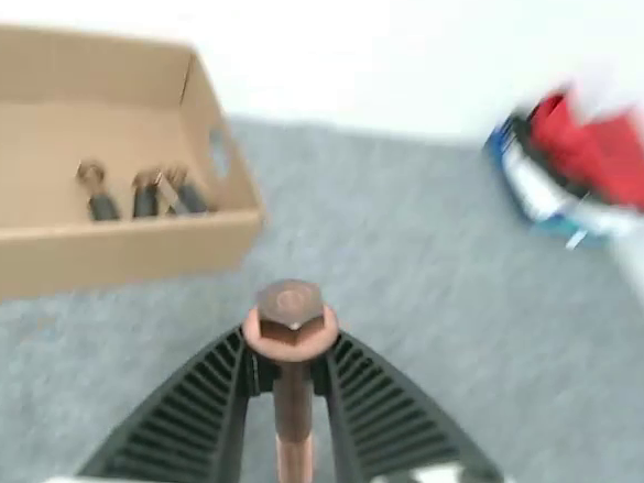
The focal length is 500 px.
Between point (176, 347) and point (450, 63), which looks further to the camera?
point (450, 63)

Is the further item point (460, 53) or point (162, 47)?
point (460, 53)

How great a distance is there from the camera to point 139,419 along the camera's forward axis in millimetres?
92

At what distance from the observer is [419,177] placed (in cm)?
58.3

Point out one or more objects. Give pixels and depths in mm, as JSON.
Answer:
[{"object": "copper bolt", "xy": [294, 417], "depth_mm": 123}]

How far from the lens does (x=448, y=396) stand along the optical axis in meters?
0.412

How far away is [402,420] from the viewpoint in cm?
8.9

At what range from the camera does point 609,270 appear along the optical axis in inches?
25.01

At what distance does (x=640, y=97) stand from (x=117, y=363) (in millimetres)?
677

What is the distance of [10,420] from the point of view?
274mm

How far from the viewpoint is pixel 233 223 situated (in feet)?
1.111

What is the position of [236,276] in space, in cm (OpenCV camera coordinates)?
(-6.8, 2.8, 39.4)

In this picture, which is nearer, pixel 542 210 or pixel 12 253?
pixel 12 253

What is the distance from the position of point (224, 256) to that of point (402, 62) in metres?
0.298

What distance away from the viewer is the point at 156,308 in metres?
0.350

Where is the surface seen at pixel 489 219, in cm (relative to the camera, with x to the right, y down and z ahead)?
(19.8, -2.6, 59.0)

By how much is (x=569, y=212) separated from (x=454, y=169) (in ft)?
0.475

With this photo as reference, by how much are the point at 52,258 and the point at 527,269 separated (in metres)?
0.477
